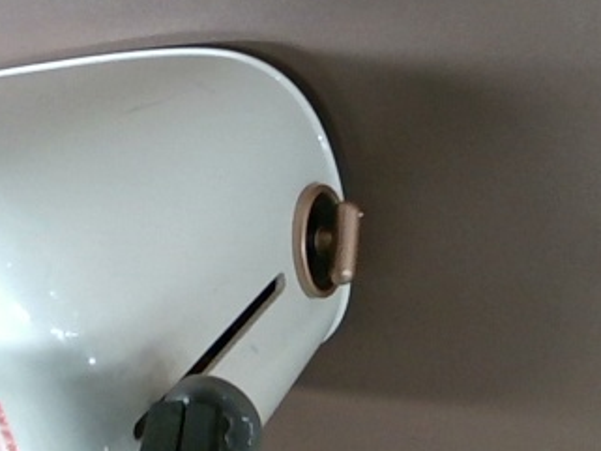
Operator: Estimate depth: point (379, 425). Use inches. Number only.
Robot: 13.1
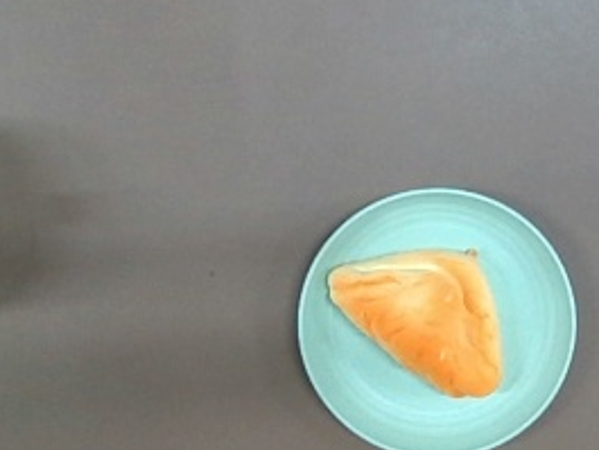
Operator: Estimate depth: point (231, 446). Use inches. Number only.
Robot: 26.8
